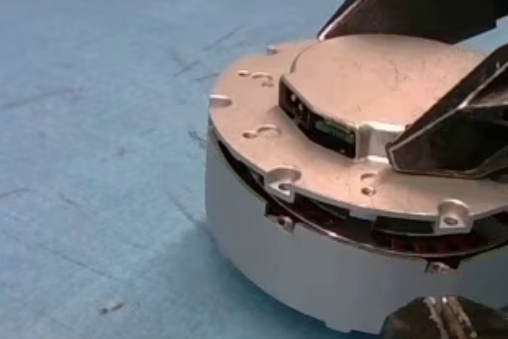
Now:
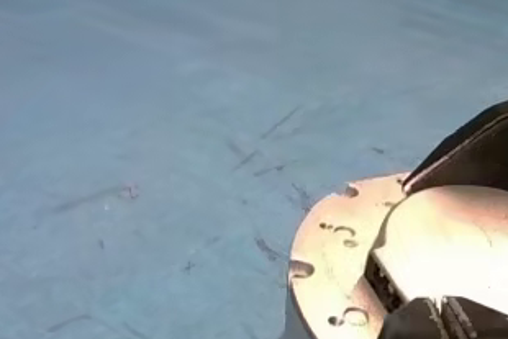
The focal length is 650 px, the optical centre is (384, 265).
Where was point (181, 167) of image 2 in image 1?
[122, 74]
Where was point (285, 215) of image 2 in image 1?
hidden
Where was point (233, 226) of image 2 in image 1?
[167, 121]
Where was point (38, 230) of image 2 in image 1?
out of view
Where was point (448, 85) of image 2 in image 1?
hidden
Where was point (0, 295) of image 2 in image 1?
out of view
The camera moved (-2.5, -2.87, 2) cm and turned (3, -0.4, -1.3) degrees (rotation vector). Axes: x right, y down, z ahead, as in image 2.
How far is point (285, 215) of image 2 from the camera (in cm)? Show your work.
Same point in image 1: hidden, so can't triangulate
Estimated depth ≈ 22.4 cm
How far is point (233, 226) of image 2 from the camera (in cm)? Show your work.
Same point in image 1: (167, 121)
Lens distortion: small
Corrected for the turn = (167, 121) rotated by (-3, 0.4, 1.3) degrees = (177, 152)
Shift in y = 152 − 226 = -74 px
Pixels from centre = 152 − 265 = -113 px
Depth = (focal length × move down − pixels from centre × move ahead) / shift = (650 × (-2.87) − (-113) × 2) / (-74) = (-1865.5 − (-226)) / (-74) = -1639.5 / (-74) = 22.2 cm
